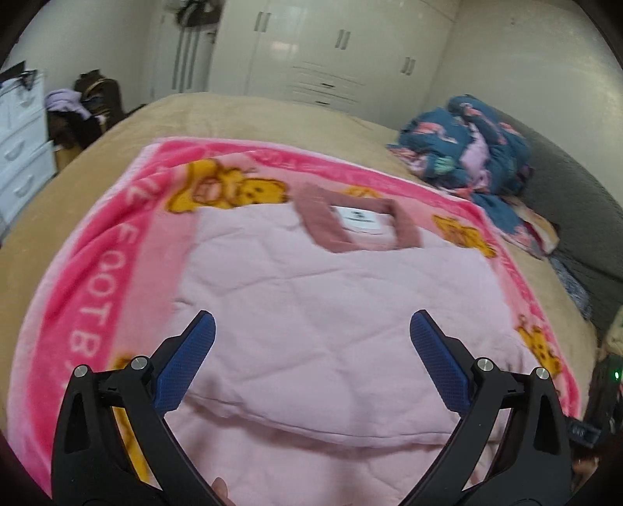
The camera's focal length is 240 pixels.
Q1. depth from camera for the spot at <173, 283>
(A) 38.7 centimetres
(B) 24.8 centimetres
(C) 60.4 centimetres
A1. B

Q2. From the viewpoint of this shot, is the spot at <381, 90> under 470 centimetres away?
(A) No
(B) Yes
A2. B

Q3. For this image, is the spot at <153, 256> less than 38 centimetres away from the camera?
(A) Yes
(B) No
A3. A

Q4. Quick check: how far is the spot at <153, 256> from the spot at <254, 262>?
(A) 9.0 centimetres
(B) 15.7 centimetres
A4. B

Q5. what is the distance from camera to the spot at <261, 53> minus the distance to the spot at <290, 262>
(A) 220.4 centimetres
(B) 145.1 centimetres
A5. B

